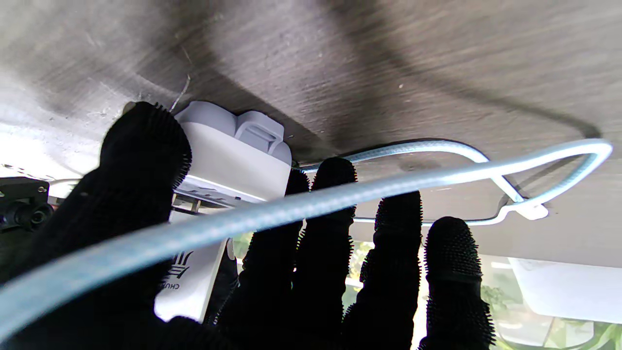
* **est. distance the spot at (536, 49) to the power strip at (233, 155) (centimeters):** 8
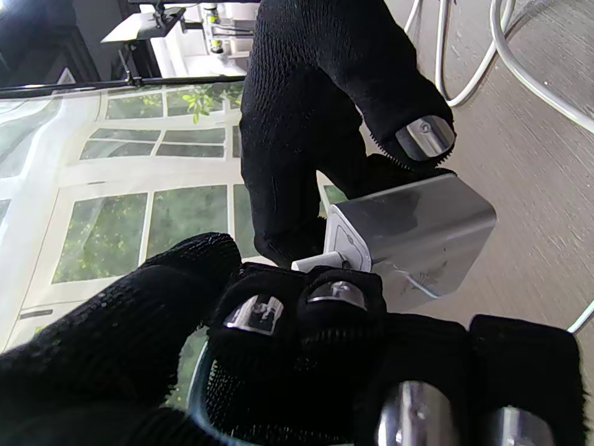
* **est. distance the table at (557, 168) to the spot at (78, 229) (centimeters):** 71
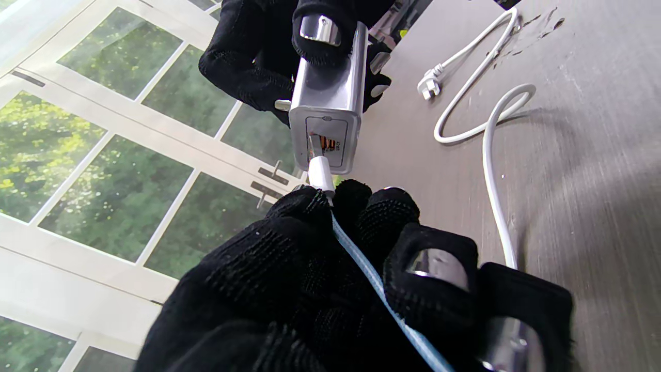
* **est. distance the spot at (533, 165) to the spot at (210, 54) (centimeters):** 23
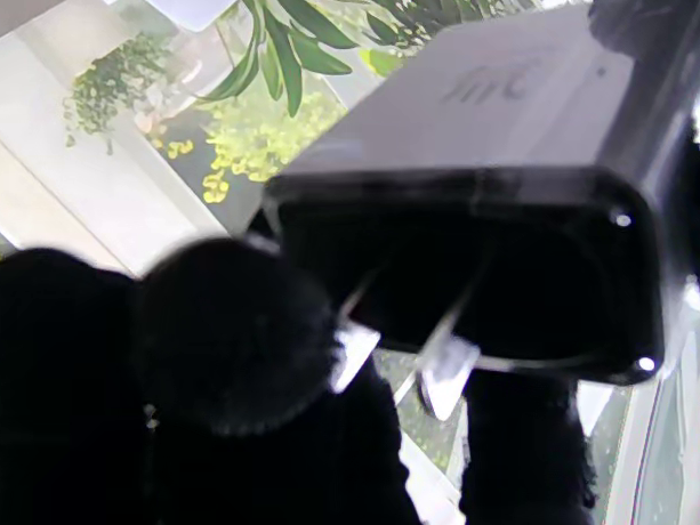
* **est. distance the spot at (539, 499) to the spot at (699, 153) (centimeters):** 6
